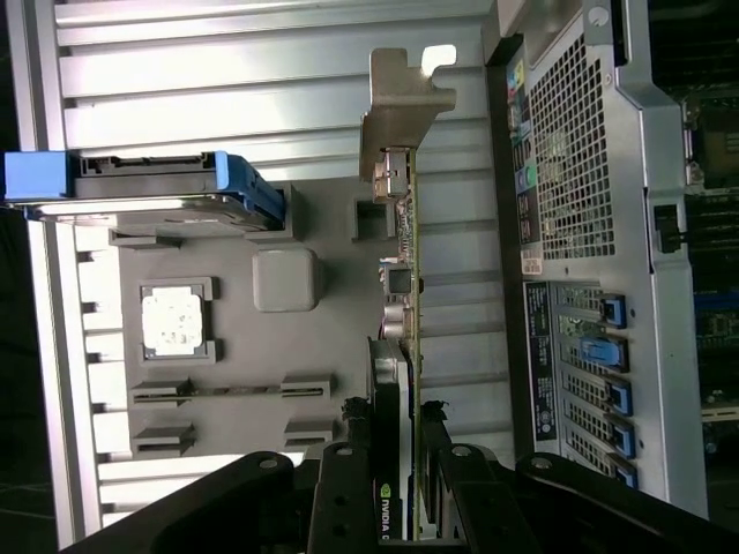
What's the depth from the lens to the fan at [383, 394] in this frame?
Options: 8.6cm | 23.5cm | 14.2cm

14.2cm

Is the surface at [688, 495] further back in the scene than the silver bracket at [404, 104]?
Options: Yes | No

Yes

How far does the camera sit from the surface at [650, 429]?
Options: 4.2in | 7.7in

7.7in

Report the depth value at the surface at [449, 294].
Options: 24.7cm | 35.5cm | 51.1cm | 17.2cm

35.5cm

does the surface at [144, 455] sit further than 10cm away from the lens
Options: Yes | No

Yes

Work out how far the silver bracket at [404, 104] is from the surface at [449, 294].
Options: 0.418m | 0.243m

0.243m

